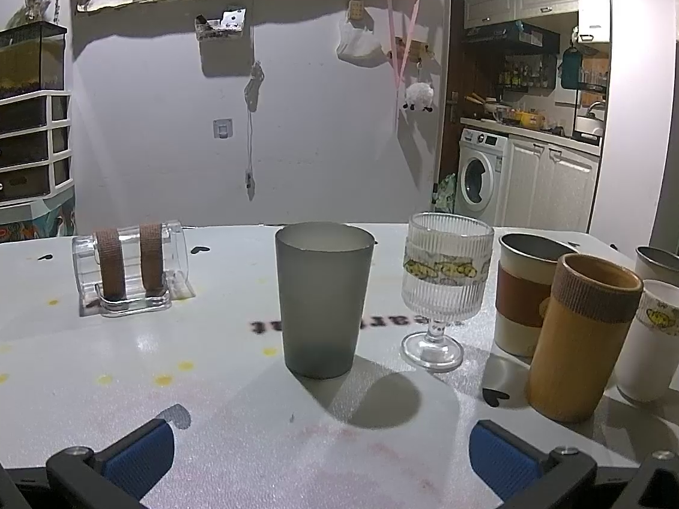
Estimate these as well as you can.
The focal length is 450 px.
Prompt: From the camera's view, a person staring at the frosted grey cup at pixel 323,262 hears 'look at the white cup at pixel 667,313'. Which way do they turn, left or right?
Response: right

Prompt: Would pushing the white cup at pixel 667,313 to the left, as seen from the camera, move it toward the frosted grey cup at pixel 323,262?
Response: yes

Prompt: If you had to point to where the tan cup at pixel 594,302 is, would you point left or right of centre?
Response: right

